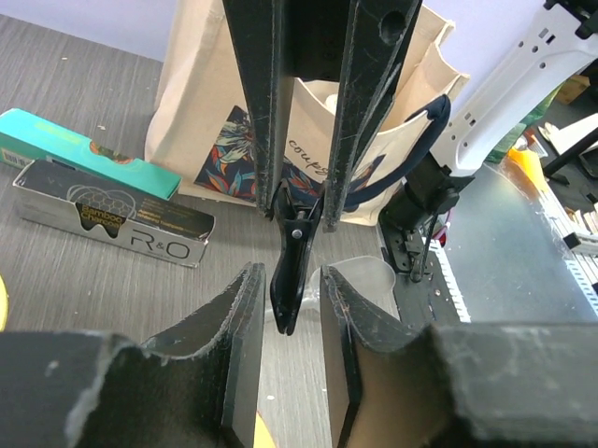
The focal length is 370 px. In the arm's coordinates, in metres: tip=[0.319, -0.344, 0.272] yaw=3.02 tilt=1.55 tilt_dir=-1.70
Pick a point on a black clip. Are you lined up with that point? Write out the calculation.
Black clip: pixel (297, 219)
Where the gripper would land if it went straight down: (281, 284)
Gap right in the image ≈ -0.001 m
Gap up in the image ≈ 0.022 m
Image right, in the arm's axes = (cos(yaw), sin(yaw)) = (cos(3.02), sin(3.02)) = (-0.993, 0.121)
Image up, in the arm's axes = (-sin(yaw), cos(yaw)) = (-0.121, -0.993)
Move = gap right × image right + gap up × image up = -0.001 × (-0.993, 0.121) + 0.022 × (-0.121, -0.993) = (-0.002, -0.022) m
New position = tip + move = (0.319, -0.344) + (-0.002, -0.022) = (0.317, -0.366) m
Distance to move = √((-0.002)² + (-0.022)²) = 0.022 m
Lined up (within 0.02 m)? 0.022 ≥ 0.02, so no
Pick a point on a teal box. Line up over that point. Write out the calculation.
Teal box: pixel (30, 137)
Where the gripper would land if it went straight down: (281, 284)
Gap right in the image ≈ -0.214 m
Gap up in the image ≈ 0.225 m
Image right, in the arm's axes = (cos(yaw), sin(yaw)) = (cos(3.02), sin(3.02)) = (-0.993, 0.121)
Image up, in the arm's axes = (-sin(yaw), cos(yaw)) = (-0.121, -0.993)
Move = gap right × image right + gap up × image up = -0.214 × (-0.993, 0.121) + 0.225 × (-0.121, -0.993) = (0.185, -0.249) m
New position = tip + move = (0.319, -0.344) + (0.185, -0.249) = (0.504, -0.593) m
Distance to move = √(0.185² + (-0.249)²) = 0.310 m
Lined up to begin with (within 0.02 m)? 0.310 ≥ 0.02, so no
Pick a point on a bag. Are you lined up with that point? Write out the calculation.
Bag: pixel (200, 130)
Where the gripper would land if it went straight down: (281, 284)
Gap right in the image ≈ -0.052 m
Gap up in the image ≈ 0.247 m
Image right, in the arm's axes = (cos(yaw), sin(yaw)) = (cos(3.02), sin(3.02)) = (-0.993, 0.121)
Image up, in the arm's axes = (-sin(yaw), cos(yaw)) = (-0.121, -0.993)
Move = gap right × image right + gap up × image up = -0.052 × (-0.993, 0.121) + 0.247 × (-0.121, -0.993) = (0.022, -0.252) m
New position = tip + move = (0.319, -0.344) + (0.022, -0.252) = (0.341, -0.596) m
Distance to move = √(0.022² + (-0.252)²) = 0.253 m
Lined up (within 0.02 m)? 0.253 ≥ 0.02, so no
